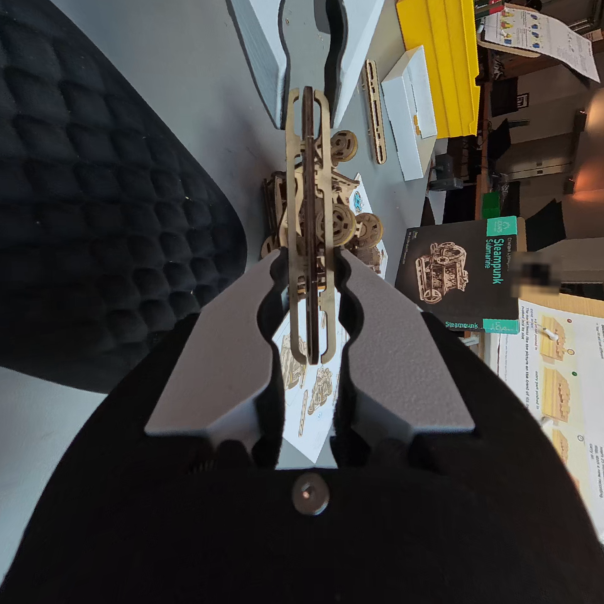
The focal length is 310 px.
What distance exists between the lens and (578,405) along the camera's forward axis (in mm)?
417

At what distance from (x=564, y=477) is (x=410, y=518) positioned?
0.03m

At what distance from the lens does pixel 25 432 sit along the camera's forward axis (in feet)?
0.45

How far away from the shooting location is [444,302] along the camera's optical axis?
1.448 feet

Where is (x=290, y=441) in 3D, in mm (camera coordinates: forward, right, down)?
(282, -9, 118)

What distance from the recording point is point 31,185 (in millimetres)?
116

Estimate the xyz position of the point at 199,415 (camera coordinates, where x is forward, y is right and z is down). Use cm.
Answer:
(7.0, -2.2, 2.3)

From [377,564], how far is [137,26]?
0.773 feet

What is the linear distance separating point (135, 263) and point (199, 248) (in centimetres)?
3.7

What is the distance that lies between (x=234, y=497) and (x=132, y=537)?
1.5cm

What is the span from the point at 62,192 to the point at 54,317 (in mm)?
49

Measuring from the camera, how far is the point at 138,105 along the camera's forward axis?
5.59 inches

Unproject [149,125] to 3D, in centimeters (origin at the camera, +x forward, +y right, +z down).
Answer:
(14.7, -7.3, -8.6)

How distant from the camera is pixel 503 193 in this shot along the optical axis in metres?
2.54

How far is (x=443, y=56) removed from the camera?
1.702 feet

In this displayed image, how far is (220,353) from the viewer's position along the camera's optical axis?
0.08m

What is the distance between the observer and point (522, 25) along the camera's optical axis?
3.283 feet
